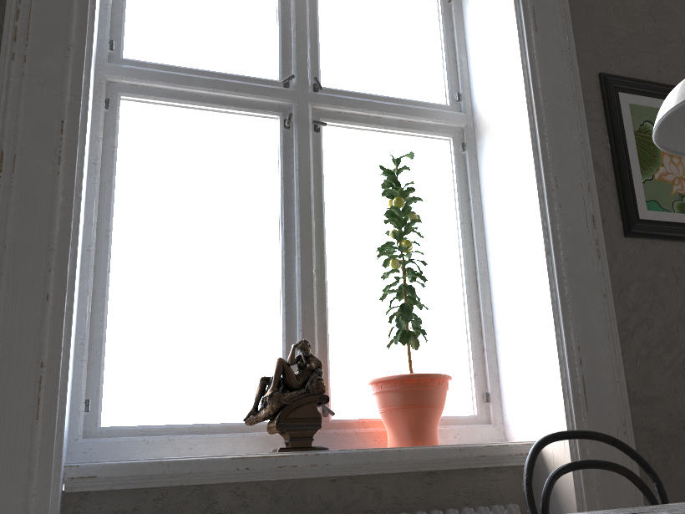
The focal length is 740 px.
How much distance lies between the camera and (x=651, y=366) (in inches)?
90.0

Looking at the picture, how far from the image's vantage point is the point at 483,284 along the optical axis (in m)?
2.61

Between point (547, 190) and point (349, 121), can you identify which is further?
point (349, 121)

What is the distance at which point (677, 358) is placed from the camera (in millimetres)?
2326

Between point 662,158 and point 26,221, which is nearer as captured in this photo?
point 26,221

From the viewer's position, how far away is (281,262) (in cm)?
244

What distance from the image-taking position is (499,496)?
2236 millimetres

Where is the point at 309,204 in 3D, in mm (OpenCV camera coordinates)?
(-109, -176, 2489)

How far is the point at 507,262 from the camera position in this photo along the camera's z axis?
2.50 metres

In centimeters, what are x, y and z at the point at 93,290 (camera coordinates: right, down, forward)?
(-72, 10, 223)

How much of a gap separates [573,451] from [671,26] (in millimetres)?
1718

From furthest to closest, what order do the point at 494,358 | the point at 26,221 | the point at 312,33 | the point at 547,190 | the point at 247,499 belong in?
the point at 312,33 → the point at 494,358 → the point at 547,190 → the point at 247,499 → the point at 26,221

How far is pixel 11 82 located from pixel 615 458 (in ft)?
6.31

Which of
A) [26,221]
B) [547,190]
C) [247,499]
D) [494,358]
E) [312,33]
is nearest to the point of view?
[26,221]

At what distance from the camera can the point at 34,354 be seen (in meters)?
1.73

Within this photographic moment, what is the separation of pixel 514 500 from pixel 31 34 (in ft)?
6.19

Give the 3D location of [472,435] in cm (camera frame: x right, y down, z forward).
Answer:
(43, 59, 243)

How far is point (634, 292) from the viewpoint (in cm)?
235

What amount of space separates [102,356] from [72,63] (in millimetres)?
816

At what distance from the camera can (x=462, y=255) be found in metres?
2.66

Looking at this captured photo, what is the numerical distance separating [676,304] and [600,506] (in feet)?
2.45

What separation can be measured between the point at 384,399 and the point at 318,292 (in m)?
0.43

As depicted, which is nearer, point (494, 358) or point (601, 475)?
point (601, 475)
